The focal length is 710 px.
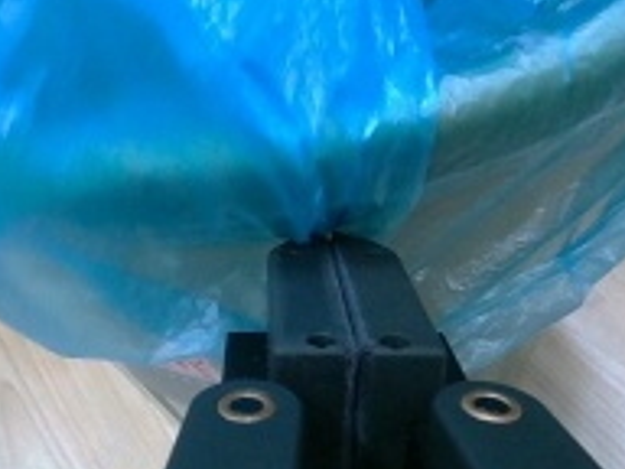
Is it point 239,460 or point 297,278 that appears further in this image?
point 297,278

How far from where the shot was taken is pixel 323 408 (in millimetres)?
77

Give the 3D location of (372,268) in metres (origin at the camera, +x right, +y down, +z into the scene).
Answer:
(0.008, 0.005, 0.095)

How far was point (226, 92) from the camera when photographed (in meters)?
0.097

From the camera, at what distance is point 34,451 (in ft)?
0.905

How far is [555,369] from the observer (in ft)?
0.901

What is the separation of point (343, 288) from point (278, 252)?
1.4cm

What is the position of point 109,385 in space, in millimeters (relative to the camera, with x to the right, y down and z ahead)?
(-86, 64, 291)

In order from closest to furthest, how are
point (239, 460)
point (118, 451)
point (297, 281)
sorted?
point (239, 460), point (297, 281), point (118, 451)

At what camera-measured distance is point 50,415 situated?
0.938 feet

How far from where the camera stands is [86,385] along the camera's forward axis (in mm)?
293

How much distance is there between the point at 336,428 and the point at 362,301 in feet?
0.053

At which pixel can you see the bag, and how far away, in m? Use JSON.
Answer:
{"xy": [138, 83], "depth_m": 0.096}

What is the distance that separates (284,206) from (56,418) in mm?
227

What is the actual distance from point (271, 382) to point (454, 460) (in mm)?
20

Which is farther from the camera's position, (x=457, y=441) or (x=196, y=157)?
(x=196, y=157)

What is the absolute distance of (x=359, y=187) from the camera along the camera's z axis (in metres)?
0.102

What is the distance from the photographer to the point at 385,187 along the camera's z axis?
104 millimetres
